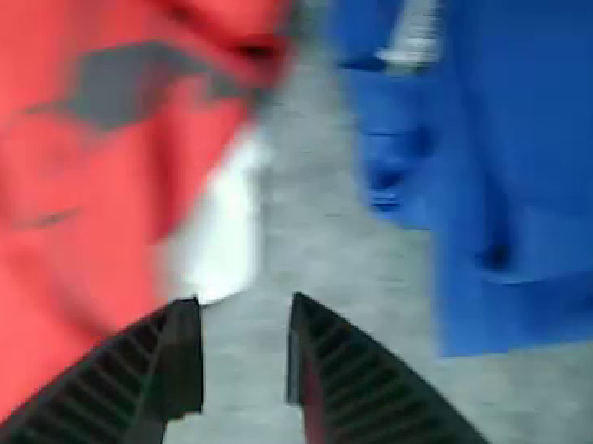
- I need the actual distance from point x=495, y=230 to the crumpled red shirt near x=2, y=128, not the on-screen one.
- 14.2cm.
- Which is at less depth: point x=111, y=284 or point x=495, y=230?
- Point x=111, y=284.
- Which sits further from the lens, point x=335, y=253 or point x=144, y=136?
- Point x=335, y=253.
